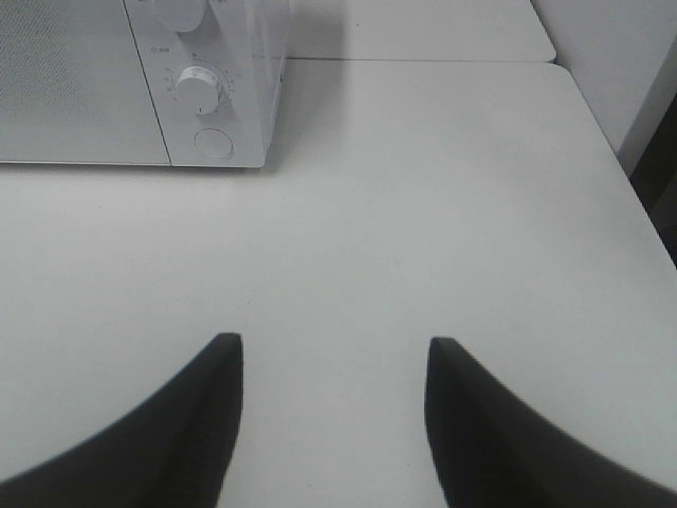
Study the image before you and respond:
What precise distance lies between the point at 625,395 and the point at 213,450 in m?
0.363

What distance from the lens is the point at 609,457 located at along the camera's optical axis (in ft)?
1.127

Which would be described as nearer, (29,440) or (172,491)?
(172,491)

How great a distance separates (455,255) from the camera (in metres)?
0.457

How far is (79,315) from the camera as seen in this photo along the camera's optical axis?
0.423 metres

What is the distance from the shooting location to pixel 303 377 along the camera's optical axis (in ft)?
1.260

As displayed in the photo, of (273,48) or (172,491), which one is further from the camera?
(273,48)

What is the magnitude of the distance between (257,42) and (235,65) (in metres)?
0.035

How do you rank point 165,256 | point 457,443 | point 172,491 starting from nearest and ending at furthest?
point 172,491 < point 457,443 < point 165,256

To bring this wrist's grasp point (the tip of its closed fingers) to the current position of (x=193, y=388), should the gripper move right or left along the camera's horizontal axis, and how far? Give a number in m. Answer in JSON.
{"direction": "left", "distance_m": 0.025}

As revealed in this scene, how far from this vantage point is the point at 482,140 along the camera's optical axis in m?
0.561

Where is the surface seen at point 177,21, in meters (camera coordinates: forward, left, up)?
(0.399, 0.121, 0.159)

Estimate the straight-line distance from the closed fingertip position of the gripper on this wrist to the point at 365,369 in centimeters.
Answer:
27.5

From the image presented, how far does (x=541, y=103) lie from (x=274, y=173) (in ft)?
1.029

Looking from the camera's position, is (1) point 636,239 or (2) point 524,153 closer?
(1) point 636,239

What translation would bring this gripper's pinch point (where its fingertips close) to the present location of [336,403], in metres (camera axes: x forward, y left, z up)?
(0.250, 0.002, -0.086)

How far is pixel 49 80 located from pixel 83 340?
21.9 cm

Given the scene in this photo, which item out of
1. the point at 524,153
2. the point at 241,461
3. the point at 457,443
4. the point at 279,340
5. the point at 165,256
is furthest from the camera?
the point at 524,153

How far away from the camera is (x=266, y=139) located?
1.697 ft

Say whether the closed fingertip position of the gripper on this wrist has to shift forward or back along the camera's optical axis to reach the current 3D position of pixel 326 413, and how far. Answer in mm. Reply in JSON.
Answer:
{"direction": "forward", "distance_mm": 245}

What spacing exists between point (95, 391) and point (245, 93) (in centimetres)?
26.4

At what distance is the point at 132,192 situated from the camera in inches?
20.41

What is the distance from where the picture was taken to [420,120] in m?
0.586

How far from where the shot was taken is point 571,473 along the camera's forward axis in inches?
2.74

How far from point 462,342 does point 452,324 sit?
0.017 meters

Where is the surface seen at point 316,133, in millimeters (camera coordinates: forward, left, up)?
(574, 25, 110)

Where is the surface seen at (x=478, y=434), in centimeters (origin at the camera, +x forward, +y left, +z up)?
(8.9, -2.3, -3.3)
